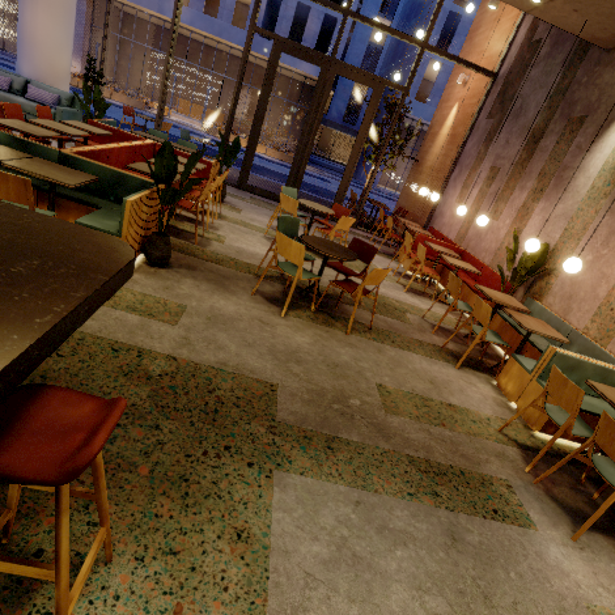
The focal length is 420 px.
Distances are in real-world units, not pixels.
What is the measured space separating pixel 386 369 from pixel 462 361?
1.54 m

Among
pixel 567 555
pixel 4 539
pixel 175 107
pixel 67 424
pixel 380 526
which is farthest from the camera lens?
pixel 175 107

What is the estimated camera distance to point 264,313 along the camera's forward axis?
4.78 m

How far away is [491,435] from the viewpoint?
399 cm

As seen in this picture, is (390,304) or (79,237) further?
(390,304)

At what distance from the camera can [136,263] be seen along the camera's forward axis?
4.84m

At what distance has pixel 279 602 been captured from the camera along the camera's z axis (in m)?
1.87

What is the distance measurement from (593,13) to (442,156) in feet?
21.6

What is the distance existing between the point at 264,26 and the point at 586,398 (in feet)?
121

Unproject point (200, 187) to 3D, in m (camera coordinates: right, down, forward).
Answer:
(-1.93, -2.13, 7.69)

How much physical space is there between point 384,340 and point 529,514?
8.36ft

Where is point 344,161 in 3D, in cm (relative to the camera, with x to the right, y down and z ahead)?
(561, -2176, 6505)

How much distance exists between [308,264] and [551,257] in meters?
3.90

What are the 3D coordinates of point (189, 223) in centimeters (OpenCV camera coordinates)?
(-197, -137, 705)

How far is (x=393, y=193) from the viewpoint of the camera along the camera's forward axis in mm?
37272

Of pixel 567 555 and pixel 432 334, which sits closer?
pixel 567 555

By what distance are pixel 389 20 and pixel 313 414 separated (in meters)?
61.3

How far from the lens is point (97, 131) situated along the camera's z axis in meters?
7.38

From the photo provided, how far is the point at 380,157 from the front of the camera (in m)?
11.5

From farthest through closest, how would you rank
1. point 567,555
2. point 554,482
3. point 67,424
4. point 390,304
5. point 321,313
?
point 390,304
point 321,313
point 554,482
point 567,555
point 67,424

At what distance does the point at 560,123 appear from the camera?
771cm

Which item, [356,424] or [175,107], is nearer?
[356,424]

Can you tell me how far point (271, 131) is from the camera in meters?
40.7
